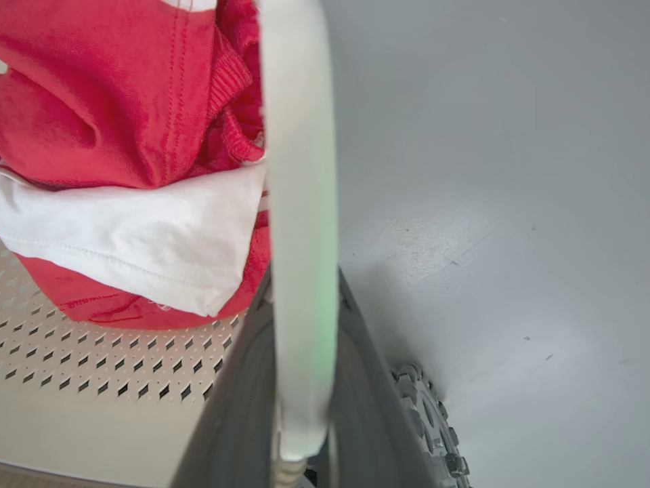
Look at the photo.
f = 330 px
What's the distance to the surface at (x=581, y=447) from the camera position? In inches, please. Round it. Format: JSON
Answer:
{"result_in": 11}
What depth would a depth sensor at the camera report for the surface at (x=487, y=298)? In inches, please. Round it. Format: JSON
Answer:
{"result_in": 9}
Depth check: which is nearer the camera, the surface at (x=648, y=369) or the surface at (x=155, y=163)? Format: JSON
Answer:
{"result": "surface at (x=155, y=163)"}
